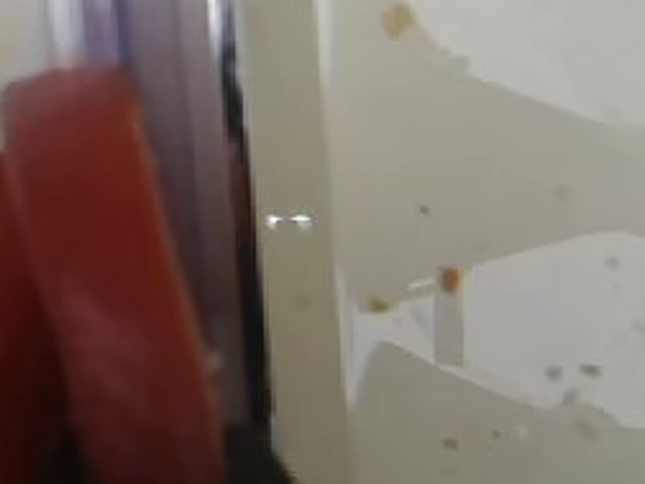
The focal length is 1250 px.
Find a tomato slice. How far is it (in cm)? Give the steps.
Pixel: (144, 416)
Edges: (60, 346), (193, 311)
Span in the image = sqrt((193 - 60)^2 + (346 - 311)^2) = 138 px
True span: about 1.2 cm
Depth = focal length * true span / span in the image = 1250 * 1.2 / 138 = 10.9 cm
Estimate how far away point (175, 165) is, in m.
0.155
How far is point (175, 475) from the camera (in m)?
0.102
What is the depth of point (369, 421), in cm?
16.2
